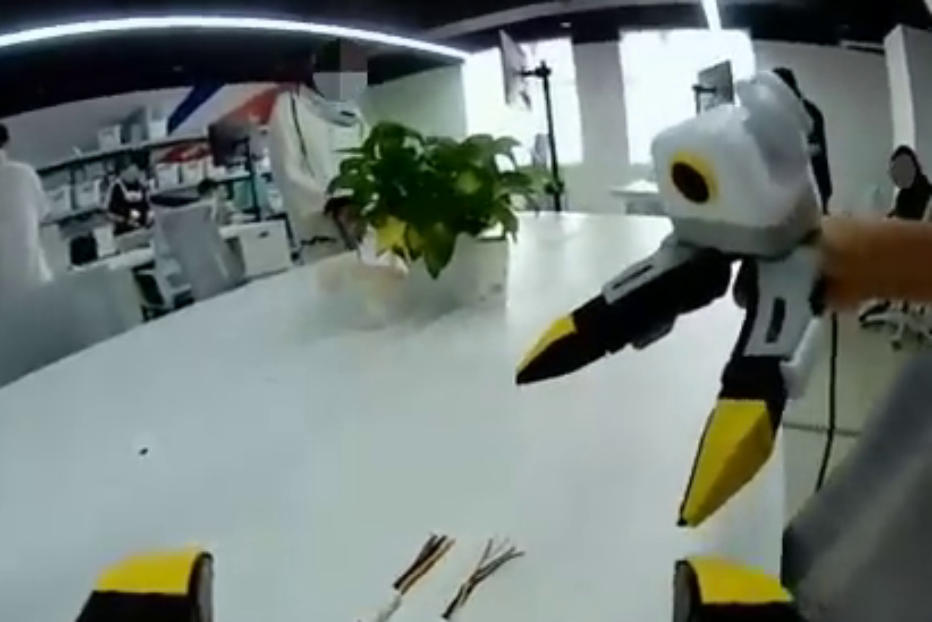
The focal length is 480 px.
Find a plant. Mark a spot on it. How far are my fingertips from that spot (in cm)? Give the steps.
Where the fingertips would meet: pixel (441, 522), depth ≈ 12.4 cm
Plant: pixel (427, 194), depth ≈ 72.7 cm
Ahead = object depth − fingertip depth = 72.7 − 12.4 = 60.3 cm
Right of the fingertips ≈ -3.4 cm
Down from the fingertips ≈ -27.6 cm
Distance = √(ahead² + right² + down²) = √(60.3² + (-3.4)² + (-27.6)²) = 66.4 cm
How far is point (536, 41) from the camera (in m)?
4.815
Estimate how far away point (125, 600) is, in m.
0.072
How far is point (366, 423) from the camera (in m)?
0.496
